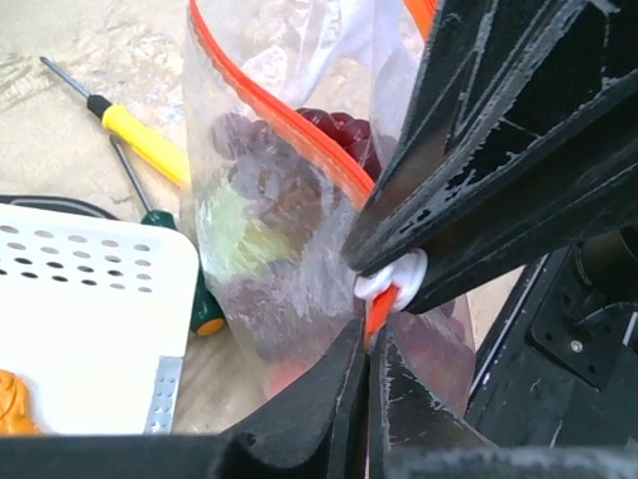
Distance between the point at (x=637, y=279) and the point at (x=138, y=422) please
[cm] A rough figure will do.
Somewhere around 34 cm.

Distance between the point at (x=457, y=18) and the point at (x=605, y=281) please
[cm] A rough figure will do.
Somewhere around 35 cm.

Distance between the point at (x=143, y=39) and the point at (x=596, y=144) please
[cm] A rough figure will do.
Somewhere around 44 cm.

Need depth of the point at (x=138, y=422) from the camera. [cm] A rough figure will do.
I'd estimate 31 cm.

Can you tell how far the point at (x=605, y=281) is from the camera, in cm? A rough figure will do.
Maybe 40 cm.

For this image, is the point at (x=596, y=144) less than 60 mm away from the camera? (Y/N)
N

